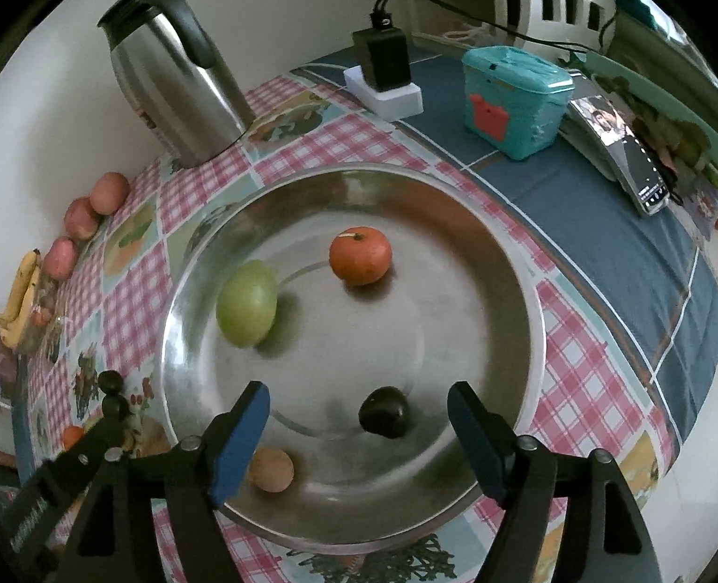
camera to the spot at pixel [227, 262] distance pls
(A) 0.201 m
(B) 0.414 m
(A)
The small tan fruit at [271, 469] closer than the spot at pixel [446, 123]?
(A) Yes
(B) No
(A)
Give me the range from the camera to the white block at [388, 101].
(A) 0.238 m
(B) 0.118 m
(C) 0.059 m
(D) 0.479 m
(A)
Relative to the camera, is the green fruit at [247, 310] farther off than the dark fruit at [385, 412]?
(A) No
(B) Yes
(B)
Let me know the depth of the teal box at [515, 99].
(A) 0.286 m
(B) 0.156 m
(B)
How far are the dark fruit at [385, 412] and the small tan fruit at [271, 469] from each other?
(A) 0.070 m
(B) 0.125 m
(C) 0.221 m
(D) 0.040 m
(A)
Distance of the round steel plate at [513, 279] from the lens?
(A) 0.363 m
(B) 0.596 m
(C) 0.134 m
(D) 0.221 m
(C)
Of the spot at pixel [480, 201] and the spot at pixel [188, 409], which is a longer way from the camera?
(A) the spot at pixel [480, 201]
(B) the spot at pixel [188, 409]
(A)
